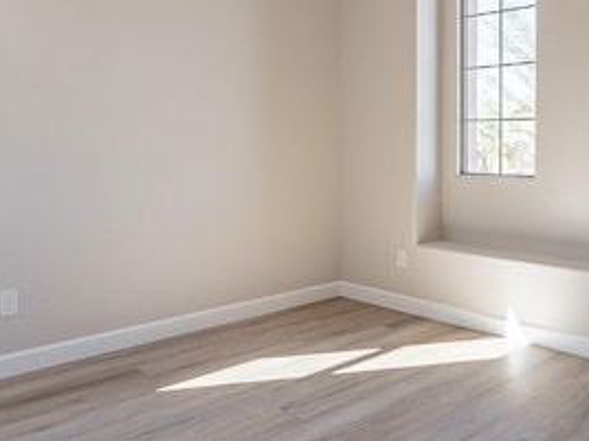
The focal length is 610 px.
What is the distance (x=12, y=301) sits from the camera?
3338 millimetres

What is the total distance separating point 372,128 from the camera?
4510 millimetres

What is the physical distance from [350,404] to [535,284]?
142cm

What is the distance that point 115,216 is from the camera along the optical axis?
11.9 ft

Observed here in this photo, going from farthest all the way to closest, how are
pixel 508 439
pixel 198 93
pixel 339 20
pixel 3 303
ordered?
pixel 339 20, pixel 198 93, pixel 3 303, pixel 508 439

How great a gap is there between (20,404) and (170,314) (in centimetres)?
107

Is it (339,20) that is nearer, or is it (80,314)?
(80,314)

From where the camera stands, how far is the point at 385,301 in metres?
4.54

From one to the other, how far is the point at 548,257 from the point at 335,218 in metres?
1.66

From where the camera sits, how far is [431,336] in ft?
12.6

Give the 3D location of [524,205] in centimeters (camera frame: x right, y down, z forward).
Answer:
(152, -11, 393)

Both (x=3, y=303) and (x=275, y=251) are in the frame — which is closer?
(x=3, y=303)

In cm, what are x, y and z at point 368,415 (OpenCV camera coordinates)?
(34, 84, 279)

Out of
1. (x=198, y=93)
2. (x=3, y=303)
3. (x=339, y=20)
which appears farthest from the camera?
(x=339, y=20)

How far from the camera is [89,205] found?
3.53m

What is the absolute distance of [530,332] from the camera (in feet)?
12.0

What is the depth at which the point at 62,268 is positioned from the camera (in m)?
3.49

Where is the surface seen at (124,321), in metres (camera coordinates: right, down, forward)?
(-0.96, 0.56, 3.75)

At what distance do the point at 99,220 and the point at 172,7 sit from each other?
1346 mm

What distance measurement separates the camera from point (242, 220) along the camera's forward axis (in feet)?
13.9

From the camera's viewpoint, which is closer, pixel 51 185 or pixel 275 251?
pixel 51 185

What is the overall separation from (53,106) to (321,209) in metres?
2.10

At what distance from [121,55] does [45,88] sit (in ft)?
1.56
